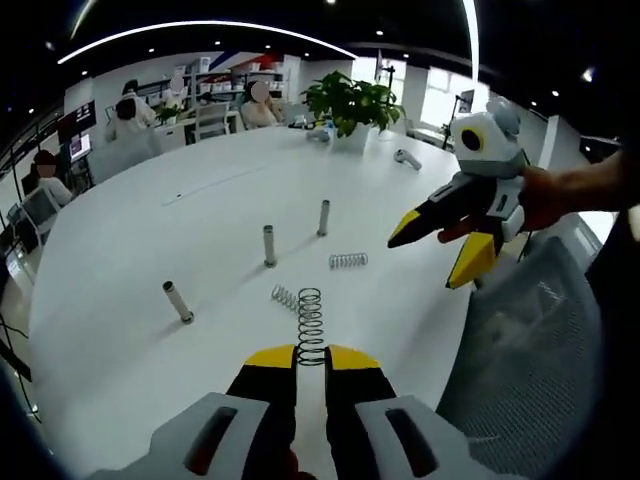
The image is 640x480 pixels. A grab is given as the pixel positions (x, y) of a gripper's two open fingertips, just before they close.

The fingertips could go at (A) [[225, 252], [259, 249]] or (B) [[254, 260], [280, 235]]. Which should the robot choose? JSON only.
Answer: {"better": "B", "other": "misses"}

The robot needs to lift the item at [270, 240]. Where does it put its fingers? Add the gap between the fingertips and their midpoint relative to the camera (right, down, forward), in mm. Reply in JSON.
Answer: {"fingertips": [[252, 248], [286, 246]], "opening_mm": 43, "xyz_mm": [-56, -3, 257]}

